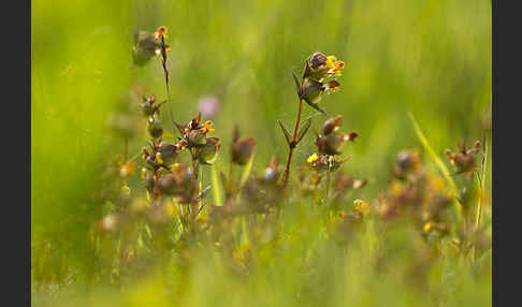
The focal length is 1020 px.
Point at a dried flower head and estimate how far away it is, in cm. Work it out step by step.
Position in the image: (463, 158)
Edge pixels: (452, 165), (479, 147)
Apparent span = √((479 − 452)² + (165 − 147)²) = 32 px
Actual span ≈ 2.9 cm
Depth = focal length × actual span / apparent span = 1020 × 2.9 / 32 = 92.4 cm
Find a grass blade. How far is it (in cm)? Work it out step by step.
Position in the image: (437, 163)
Edge pixels: (409, 112), (461, 214)
Apparent span = √((461 − 409)² + (214 − 112)²) = 114 px
Actual span ≈ 10.7 cm
Depth = focal length × actual span / apparent span = 1020 × 10.7 / 114 = 95.7 cm
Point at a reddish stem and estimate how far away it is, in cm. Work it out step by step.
Position in the image: (292, 147)
Edge pixels: (284, 186), (301, 99)
Apparent span = √((301 − 284)² + (186 − 99)²) = 89 px
Actual span ≈ 8.0 cm
Depth = focal length × actual span / apparent span = 1020 × 8.0 / 89 = 91.7 cm
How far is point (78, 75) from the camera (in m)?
0.73
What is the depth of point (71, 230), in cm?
80.8
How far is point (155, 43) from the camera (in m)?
0.94
